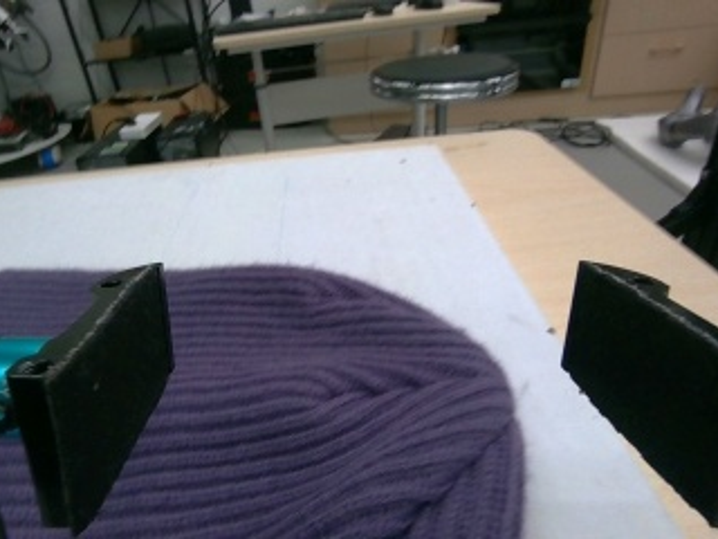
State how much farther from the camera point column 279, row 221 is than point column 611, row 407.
22.1 cm
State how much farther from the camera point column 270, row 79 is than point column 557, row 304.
231.5 cm
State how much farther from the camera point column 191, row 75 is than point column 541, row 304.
274.4 cm
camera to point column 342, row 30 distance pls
134.1 cm
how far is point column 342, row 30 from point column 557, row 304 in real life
128.8 cm
